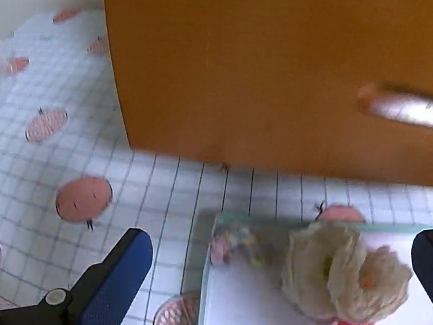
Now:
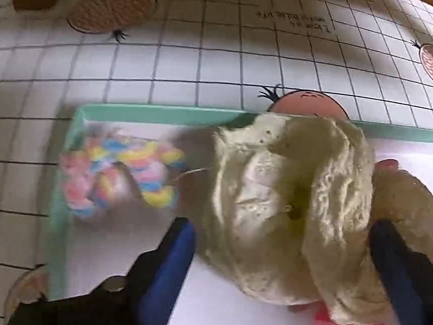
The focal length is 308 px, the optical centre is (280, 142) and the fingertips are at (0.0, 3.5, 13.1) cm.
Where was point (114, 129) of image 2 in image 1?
[238, 226]
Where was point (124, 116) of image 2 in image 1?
[238, 219]
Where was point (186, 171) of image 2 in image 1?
[272, 249]
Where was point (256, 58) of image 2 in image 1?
[311, 185]
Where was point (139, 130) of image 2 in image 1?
[250, 228]
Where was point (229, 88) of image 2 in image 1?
[294, 204]
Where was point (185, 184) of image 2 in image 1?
[271, 256]
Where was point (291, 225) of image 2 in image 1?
[323, 276]
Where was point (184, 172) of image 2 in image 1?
[271, 250]
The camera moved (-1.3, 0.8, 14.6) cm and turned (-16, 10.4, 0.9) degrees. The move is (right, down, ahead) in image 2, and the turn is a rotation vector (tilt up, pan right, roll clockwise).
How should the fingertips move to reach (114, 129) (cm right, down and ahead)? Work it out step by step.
Same point in image 1: (238, 226)
Lens distortion: too large to triangulate
Depth by eye ≈ 13.6 cm
Right of the camera ≈ -8.1 cm
Down from the camera ≈ -0.6 cm
From the fingertips = (right, down, depth) − fingertips = (-8.1, -0.6, 13.6) − (0.0, 3.5, 13.1) = (-8.1, -4.1, 0.5) cm
Is that point where the fingertips would close? no
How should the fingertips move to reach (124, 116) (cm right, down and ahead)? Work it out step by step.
Same point in image 1: (238, 219)
Lens distortion: too large to triangulate
Depth by eye ≈ 13.6 cm
Right of the camera ≈ -7.6 cm
Down from the camera ≈ -1.3 cm
From the fingertips = (right, down, depth) − fingertips = (-7.6, -1.3, 13.6) − (0.0, 3.5, 13.1) = (-7.6, -4.8, 0.5) cm
Is that point where the fingertips would close? no
